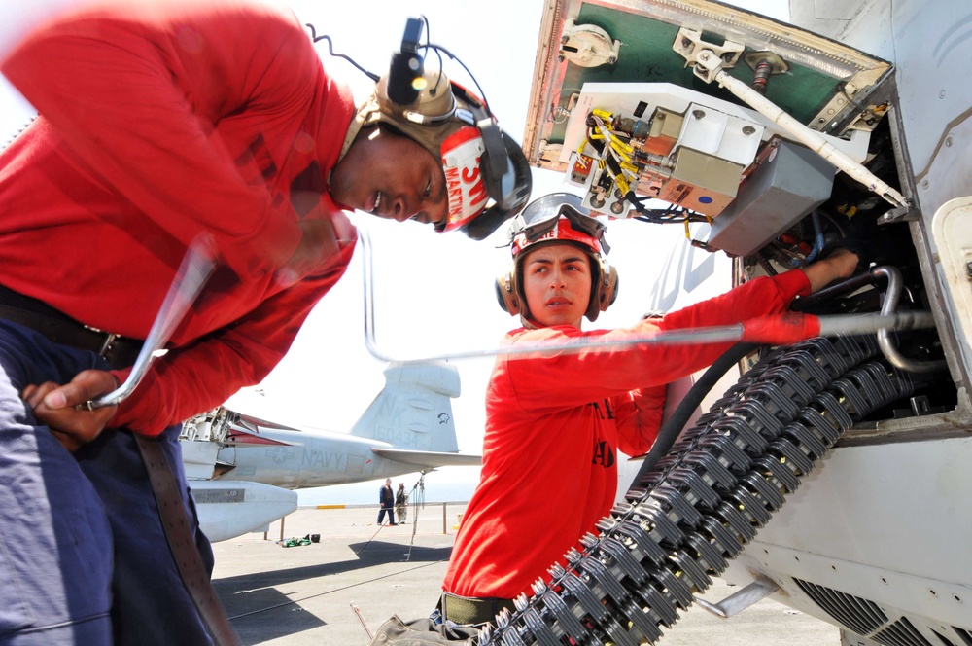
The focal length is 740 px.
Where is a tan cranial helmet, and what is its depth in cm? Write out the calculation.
Position in the image: (457, 148)
Opposite edges: (381, 78), (519, 210)
Size in pixels = √((519 − 381)² + (210 − 78)²) = 191 px
True size ≈ 27.0 cm
Depth = focal length × true size ÷ size in pixels = 740 × 27.0 ÷ 191 = 104.6 cm
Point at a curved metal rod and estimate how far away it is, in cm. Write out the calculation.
Position in the image: (642, 340)
Opposite edges: (366, 328), (930, 324)
Size in pixels = √((930 − 366)² + (328 − 324)²) = 564 px
True size ≈ 86.0 cm
Depth = focal length × true size ÷ size in pixels = 740 × 86.0 ÷ 564 = 112.8 cm
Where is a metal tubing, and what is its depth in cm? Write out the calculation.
Position in the image: (808, 138)
Opposite edges: (699, 58), (907, 206)
Size in pixels = √((907 − 699)² + (206 − 58)²) = 255 px
True size ≈ 38.9 cm
Depth = focal length × true size ÷ size in pixels = 740 × 38.9 ÷ 255 = 112.9 cm
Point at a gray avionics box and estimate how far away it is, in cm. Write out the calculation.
Position in the image: (773, 199)
Opposite edges: (717, 248), (821, 157)
Size in pixels = √((821 − 717)² + (248 − 157)²) = 138 px
True size ≈ 23.4 cm
Depth = focal length × true size ÷ size in pixels = 740 × 23.4 ÷ 138 = 125.5 cm
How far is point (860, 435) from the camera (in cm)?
111.1
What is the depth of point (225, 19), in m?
0.787
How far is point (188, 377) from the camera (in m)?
1.071
